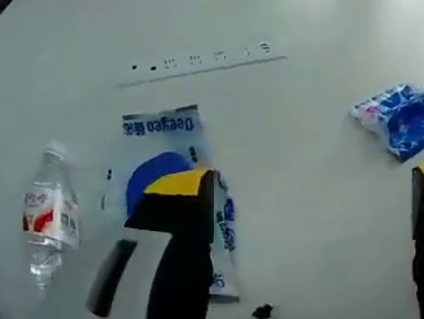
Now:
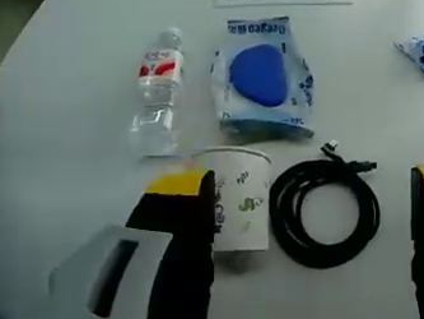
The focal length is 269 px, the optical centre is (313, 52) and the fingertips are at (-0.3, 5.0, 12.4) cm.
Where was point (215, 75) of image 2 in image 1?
[108, 213]
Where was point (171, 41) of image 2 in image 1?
[51, 168]
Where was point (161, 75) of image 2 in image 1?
[40, 232]
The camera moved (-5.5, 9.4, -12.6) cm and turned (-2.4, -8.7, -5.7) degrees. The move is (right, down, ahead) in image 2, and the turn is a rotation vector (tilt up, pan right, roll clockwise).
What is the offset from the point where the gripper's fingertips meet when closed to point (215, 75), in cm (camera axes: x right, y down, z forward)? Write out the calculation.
Match in image 1: (108, 213)
Lens distortion: too large to triangulate
Depth by eye ≈ 32.2 cm
Right of the camera ≈ -12.2 cm
Down from the camera ≈ 2.9 cm
Offset = (right, down, depth) − fingertips = (-12.2, 2.9, 32.2) − (-0.3, 5.0, 12.4) = (-11.9, -2.1, 19.8) cm
Between the fingers? no
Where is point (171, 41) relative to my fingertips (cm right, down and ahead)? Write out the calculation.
Match in image 1: (51, 168)
Lens distortion: too large to triangulate
Depth by eye ≈ 30.8 cm
Right of the camera ≈ -18.0 cm
Down from the camera ≈ -1.4 cm
Offset = (right, down, depth) − fingertips = (-18.0, -1.4, 30.8) − (-0.3, 5.0, 12.4) = (-17.7, -6.4, 18.4) cm
Between the fingers? no
